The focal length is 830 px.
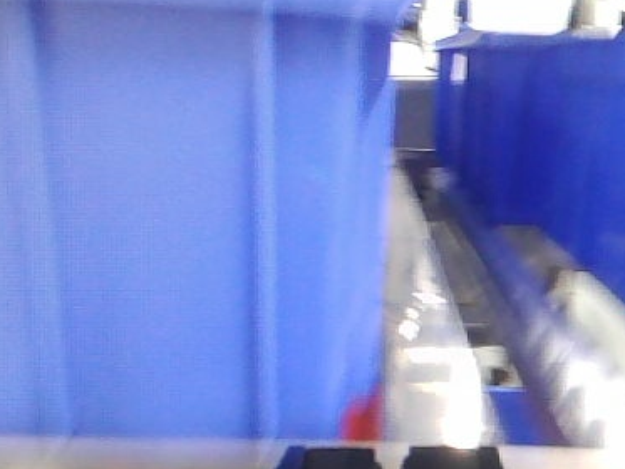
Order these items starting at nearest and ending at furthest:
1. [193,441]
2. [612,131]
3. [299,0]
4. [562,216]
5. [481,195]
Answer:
1. [299,0]
2. [193,441]
3. [612,131]
4. [562,216]
5. [481,195]

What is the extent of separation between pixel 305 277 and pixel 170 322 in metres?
0.044

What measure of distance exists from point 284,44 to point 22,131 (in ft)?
0.252

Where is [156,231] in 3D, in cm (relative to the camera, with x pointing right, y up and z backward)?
(-4.6, 0.1, -24.7)

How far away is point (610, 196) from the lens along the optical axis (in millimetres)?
511

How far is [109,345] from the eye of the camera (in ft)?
0.844

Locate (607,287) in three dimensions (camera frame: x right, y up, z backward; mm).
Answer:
(186, -33, -506)

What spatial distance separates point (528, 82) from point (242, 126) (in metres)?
0.563

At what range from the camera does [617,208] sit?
1.622 ft

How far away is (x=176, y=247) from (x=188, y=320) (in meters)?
0.024

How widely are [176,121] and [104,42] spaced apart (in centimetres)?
2.8

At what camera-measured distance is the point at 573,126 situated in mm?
604

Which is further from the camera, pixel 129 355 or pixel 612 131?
pixel 612 131

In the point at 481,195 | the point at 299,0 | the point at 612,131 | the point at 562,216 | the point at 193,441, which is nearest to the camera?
the point at 299,0

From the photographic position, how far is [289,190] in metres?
0.244

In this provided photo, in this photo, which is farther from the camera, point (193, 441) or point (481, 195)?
point (481, 195)

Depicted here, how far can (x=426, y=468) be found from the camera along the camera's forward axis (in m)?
0.100

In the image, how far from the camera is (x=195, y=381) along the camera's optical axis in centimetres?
26.0

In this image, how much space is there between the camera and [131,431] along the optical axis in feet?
0.871

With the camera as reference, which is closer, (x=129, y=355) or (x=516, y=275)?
(x=129, y=355)

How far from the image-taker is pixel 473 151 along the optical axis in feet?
2.963

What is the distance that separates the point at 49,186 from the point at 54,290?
3.2cm

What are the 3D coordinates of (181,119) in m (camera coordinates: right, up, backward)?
(-0.037, 0.032, -0.237)
